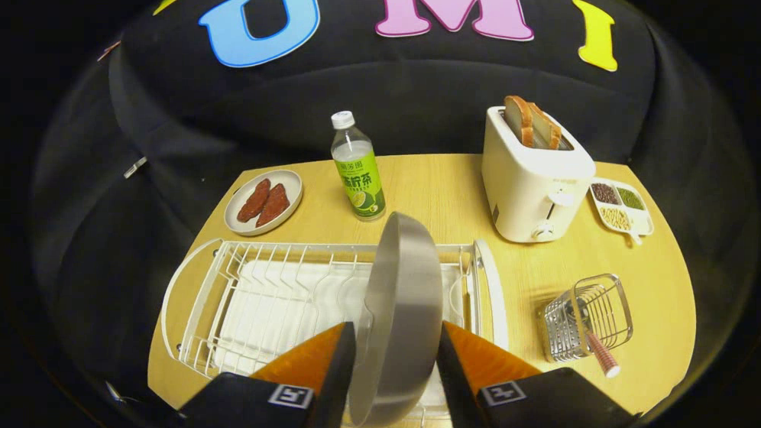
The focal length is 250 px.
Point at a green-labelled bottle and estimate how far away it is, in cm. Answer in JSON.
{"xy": [357, 166], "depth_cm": 33.1}
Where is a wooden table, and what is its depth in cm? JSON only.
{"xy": [451, 188], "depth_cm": 47.0}
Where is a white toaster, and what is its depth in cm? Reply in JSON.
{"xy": [535, 176], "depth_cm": 25.5}
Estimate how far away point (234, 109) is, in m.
0.462
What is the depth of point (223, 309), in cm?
32.2
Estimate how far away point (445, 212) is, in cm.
43.0
